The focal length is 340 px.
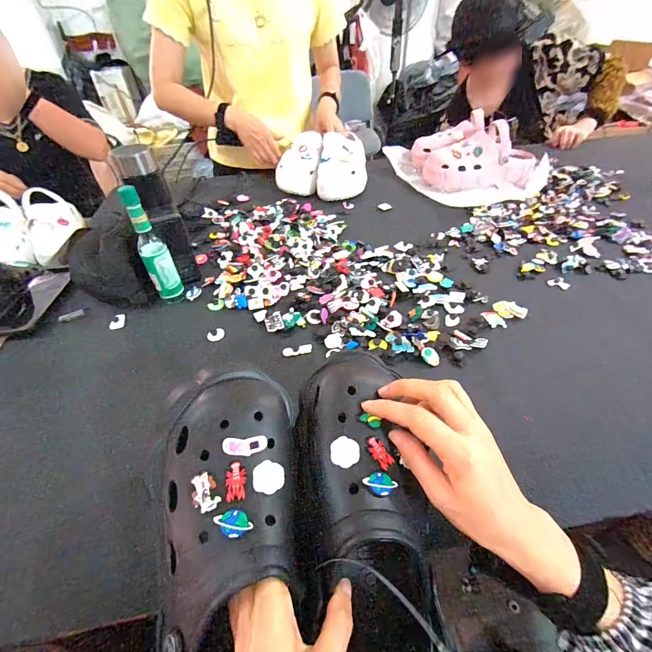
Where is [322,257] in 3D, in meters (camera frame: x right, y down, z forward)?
(-0.007, -0.124, 0.614)

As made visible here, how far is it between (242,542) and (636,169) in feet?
3.870

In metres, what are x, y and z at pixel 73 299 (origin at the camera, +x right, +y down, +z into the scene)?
(-0.423, -0.044, 0.564)

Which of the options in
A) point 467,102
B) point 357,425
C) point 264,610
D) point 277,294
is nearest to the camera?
point 264,610

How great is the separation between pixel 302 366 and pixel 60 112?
104.2 cm

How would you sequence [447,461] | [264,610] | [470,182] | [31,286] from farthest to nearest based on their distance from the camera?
[470,182] > [31,286] > [447,461] > [264,610]

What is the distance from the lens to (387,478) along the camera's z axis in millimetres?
263

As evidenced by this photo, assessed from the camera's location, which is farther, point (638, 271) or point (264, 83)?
point (264, 83)

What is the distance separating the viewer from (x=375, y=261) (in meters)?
0.621

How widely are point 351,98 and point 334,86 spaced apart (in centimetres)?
163.3

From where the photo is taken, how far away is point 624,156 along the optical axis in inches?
35.25

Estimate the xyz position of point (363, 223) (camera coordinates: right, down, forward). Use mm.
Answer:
(82, -225, 737)

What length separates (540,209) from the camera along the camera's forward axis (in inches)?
28.69

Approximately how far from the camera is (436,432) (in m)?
0.252

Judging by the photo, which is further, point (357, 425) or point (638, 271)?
point (638, 271)

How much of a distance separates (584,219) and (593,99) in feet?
2.143

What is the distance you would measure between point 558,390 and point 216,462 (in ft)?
2.425

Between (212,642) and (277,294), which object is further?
(277,294)

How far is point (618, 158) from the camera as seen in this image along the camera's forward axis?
90.1 centimetres

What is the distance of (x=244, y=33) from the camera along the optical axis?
30.62 inches

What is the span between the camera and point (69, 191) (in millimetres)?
1097

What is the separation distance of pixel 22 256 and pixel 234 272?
604 mm

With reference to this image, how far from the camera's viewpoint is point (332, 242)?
2.205 feet
